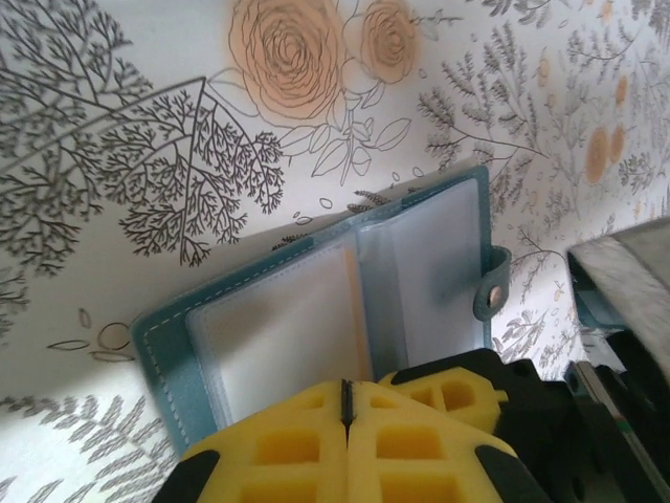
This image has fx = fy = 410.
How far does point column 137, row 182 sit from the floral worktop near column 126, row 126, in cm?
1.3cm
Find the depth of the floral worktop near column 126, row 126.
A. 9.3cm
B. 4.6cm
A.
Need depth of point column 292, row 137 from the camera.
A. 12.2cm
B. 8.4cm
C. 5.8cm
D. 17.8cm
A.
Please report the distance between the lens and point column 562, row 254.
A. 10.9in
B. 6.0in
A.
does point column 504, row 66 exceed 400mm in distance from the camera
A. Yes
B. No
B.
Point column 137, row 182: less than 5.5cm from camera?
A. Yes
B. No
B.
